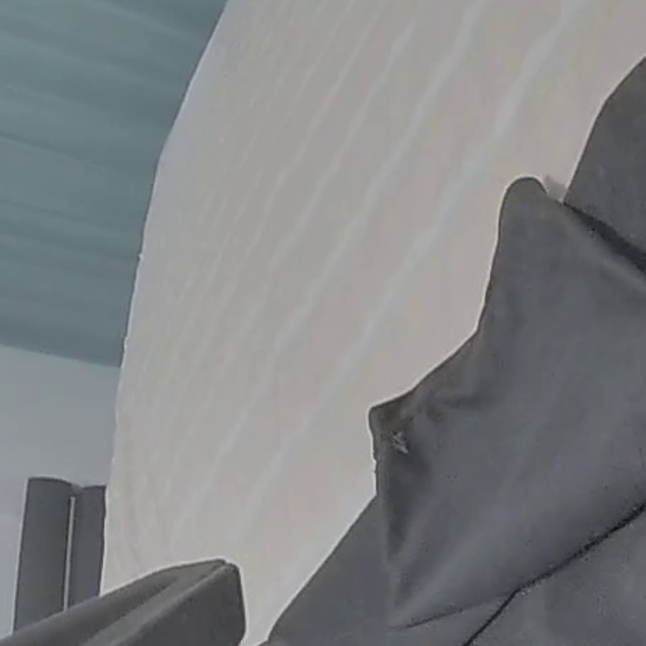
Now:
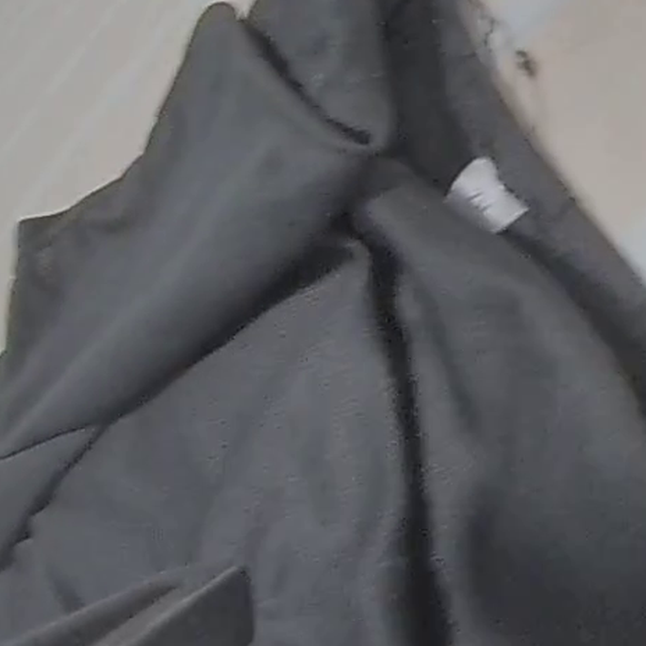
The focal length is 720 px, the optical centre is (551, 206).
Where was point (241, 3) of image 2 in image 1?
[553, 182]
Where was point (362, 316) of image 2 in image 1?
out of view
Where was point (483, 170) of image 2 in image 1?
out of view
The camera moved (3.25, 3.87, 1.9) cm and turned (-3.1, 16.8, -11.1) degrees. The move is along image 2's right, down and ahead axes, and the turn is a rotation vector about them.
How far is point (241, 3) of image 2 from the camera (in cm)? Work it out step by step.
Same point in image 1: (553, 182)
Lens distortion: too large to triangulate
Estimated depth ≈ 25.2 cm
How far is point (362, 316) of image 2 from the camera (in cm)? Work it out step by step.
Same point in image 1: out of view, so can't triangulate
Estimated depth ≈ 13.9 cm
